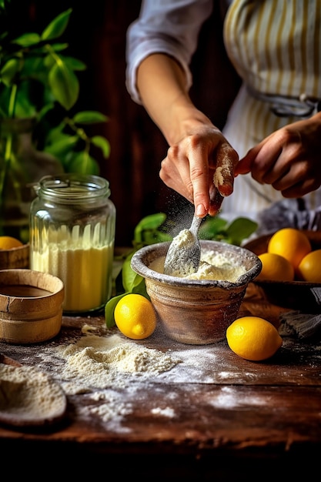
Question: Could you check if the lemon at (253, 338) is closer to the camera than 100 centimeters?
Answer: no

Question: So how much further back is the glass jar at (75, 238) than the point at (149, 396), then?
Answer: about 25 centimeters

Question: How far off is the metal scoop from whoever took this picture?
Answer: about 146 centimeters

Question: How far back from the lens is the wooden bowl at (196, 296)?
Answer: about 140 centimeters

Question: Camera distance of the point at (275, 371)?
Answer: about 138 centimeters

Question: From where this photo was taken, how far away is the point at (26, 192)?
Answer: about 179 centimeters

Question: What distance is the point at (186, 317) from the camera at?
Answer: about 143 centimeters

